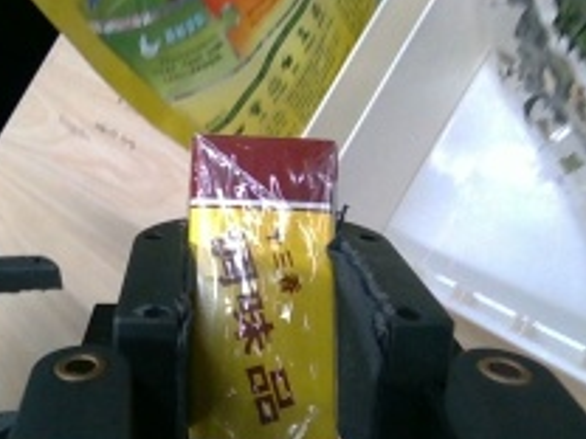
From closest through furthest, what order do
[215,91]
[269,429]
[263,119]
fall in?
[269,429], [215,91], [263,119]

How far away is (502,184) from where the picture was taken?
0.28 meters

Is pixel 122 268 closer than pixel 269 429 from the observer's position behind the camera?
No

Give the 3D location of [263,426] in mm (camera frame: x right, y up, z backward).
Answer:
(-5, -31, -92)

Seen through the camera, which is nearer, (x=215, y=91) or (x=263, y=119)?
(x=215, y=91)

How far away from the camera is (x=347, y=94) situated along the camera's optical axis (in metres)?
0.27

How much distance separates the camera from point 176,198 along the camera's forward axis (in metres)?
0.37

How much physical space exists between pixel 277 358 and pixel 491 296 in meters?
0.20

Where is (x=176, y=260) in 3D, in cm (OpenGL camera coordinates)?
(-1.7, -0.6, -9.0)

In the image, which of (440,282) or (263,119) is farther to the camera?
(440,282)

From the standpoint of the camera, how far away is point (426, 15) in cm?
25.7

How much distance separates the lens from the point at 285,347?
9.5cm

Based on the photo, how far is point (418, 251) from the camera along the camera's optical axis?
292 mm

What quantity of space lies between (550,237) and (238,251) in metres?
0.20

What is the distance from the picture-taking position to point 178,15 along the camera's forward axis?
205 millimetres

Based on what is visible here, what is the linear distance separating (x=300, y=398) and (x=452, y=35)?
0.22 m

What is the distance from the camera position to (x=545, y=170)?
0.28 metres

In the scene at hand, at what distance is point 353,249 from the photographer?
95 mm

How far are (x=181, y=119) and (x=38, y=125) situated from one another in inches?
11.86

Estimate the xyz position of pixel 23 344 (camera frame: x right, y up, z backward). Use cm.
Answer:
(-18.2, -8.5, -39.2)

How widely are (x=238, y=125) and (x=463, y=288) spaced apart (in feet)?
0.40

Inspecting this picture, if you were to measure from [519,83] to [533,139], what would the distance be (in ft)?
0.08

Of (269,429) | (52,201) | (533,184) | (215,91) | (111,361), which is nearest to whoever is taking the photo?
(111,361)
